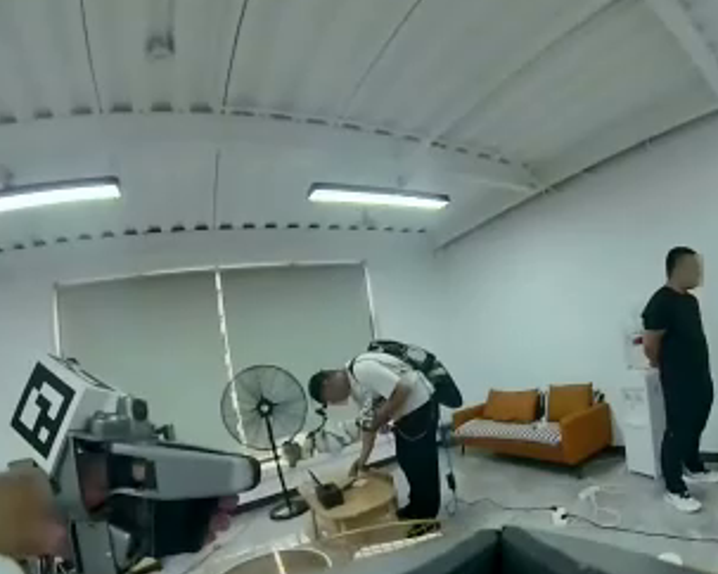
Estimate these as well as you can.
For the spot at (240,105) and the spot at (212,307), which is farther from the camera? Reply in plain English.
The spot at (212,307), I'd say.
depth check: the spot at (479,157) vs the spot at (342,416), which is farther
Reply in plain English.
The spot at (342,416).
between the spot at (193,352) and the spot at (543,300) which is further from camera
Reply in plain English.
That's the spot at (193,352).
